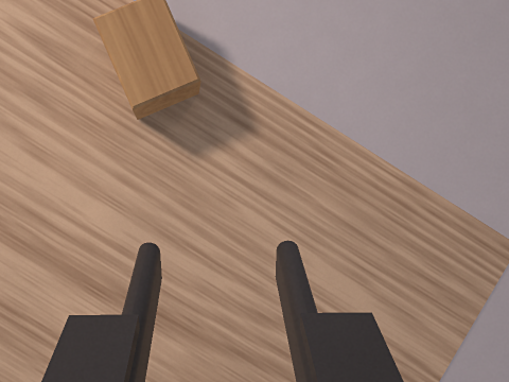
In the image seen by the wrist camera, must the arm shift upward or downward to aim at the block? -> up
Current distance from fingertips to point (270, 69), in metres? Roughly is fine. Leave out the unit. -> 0.15
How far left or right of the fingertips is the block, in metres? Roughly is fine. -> left by 0.03
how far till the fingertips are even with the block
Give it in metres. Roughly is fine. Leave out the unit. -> 0.11
